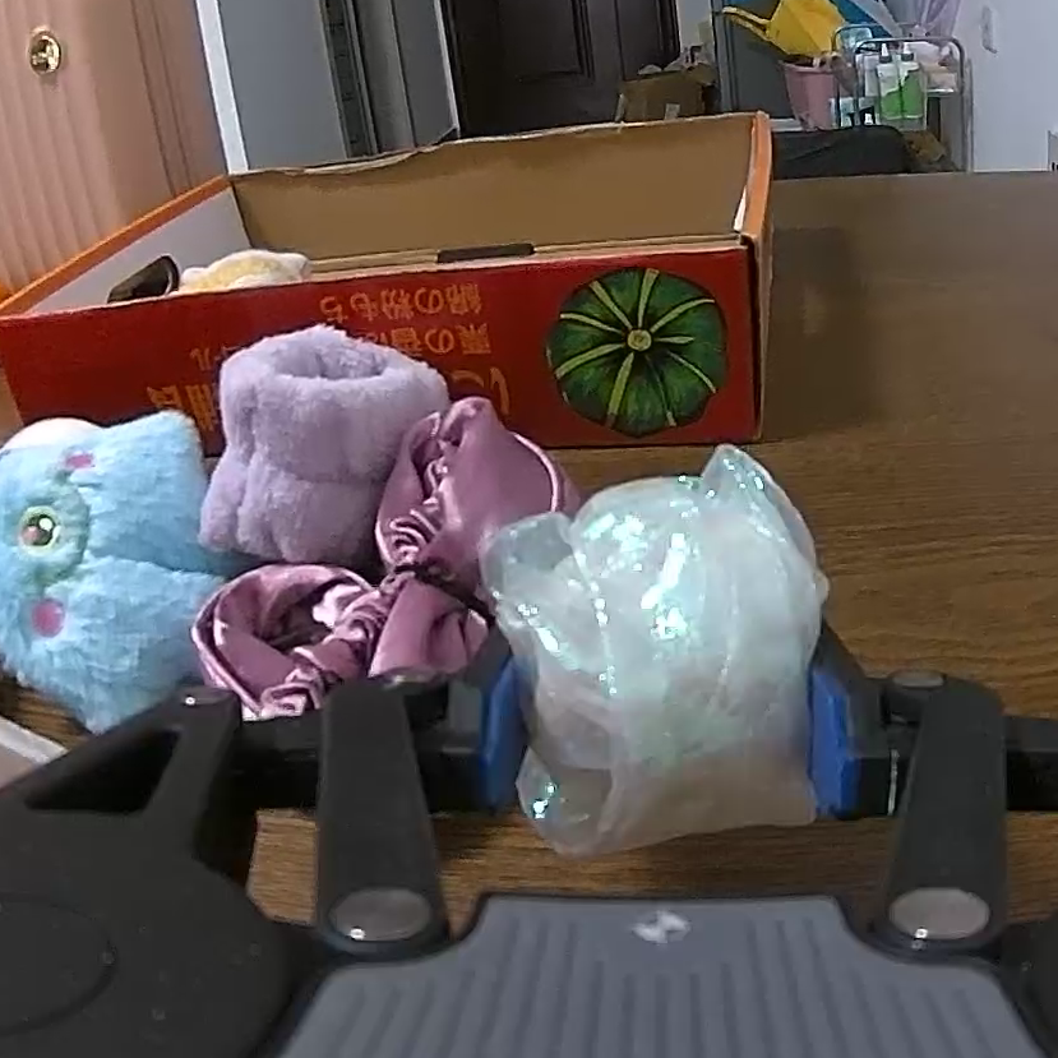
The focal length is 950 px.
Is the iridescent plastic bag seen at (x=659, y=617) broader than 8.2 centimeters? Answer yes or no.
=> No
When the iridescent plastic bag seen at (x=659, y=617) is moved to the orange cardboard box seen at (x=581, y=282), is the motion up or down in the image?
=> Up
Seen from the camera, does the orange cardboard box seen at (x=581, y=282) have to move closer or farther to get over to the iridescent plastic bag seen at (x=659, y=617)?
=> Closer
